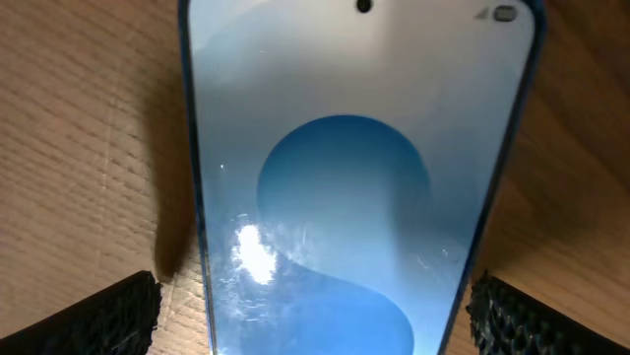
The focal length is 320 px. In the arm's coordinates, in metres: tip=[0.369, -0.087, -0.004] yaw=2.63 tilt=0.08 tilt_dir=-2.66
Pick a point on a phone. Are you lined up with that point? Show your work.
Phone: at (355, 95)
Going straight down, the gripper lands at: (314, 291)
Offset right in the image ≈ 0.009 m
Offset up in the image ≈ 0.058 m
Image right, in the arm's axes = (cos(yaw), sin(yaw)) = (cos(2.63), sin(2.63)) = (-0.872, 0.490)
Image up, in the arm's axes = (-sin(yaw), cos(yaw)) = (-0.490, -0.872)
Move = offset right * image right + offset up * image up = 0.009 * (-0.872, 0.490) + 0.058 * (-0.490, -0.872) = (-0.036, -0.046) m
New position = tip + move = (0.369, -0.087) + (-0.036, -0.046) = (0.333, -0.133) m
Distance to move = sqrt((-0.036)^2 + (-0.046)^2) = 0.058 m
Lined up (within 0.02 m)? 0.058 >= 0.02, so no
